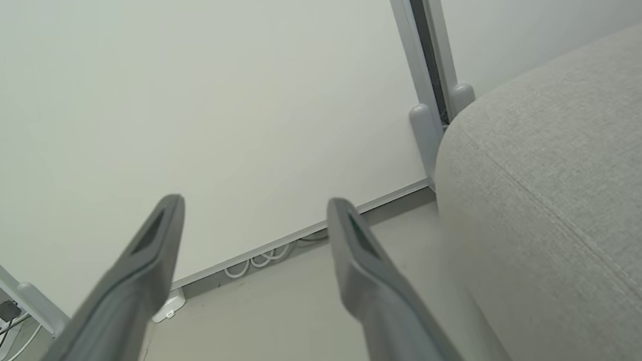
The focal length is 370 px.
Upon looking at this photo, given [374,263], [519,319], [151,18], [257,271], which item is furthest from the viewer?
[257,271]

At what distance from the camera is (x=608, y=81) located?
1.133ft

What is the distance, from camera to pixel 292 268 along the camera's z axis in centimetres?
82.4

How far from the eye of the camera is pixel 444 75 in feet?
2.277

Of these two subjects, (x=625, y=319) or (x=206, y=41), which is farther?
(x=206, y=41)

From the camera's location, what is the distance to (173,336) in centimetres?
77.1

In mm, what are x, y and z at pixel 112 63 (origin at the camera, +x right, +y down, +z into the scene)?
(-345, -196, 556)

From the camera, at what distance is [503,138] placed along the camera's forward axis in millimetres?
367

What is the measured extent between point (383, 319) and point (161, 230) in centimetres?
5.5

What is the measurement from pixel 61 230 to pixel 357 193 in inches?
24.73

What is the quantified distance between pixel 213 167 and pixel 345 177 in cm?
26.6

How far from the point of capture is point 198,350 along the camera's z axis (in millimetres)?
715

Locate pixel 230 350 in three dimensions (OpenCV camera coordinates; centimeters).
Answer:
(-17.7, 33.8, 69.0)

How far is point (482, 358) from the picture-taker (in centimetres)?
54.3

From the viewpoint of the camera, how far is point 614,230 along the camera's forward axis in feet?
0.810

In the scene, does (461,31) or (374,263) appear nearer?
(374,263)

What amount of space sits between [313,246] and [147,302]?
0.803 meters

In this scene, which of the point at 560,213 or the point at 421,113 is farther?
the point at 421,113

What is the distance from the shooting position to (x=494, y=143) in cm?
37.2

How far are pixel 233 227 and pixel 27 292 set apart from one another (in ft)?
1.698

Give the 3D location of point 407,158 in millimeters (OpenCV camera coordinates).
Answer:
(167, -44, 759)

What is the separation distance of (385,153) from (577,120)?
0.426 m

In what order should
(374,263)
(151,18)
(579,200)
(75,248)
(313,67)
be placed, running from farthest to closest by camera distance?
(75,248) > (313,67) > (151,18) > (579,200) > (374,263)
